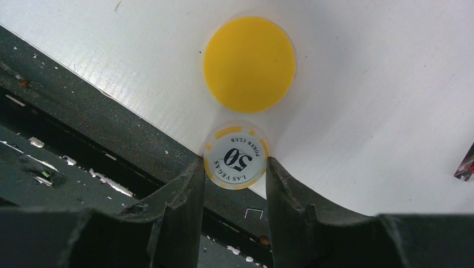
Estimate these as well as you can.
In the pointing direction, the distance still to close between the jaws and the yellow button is 0.03 meters.
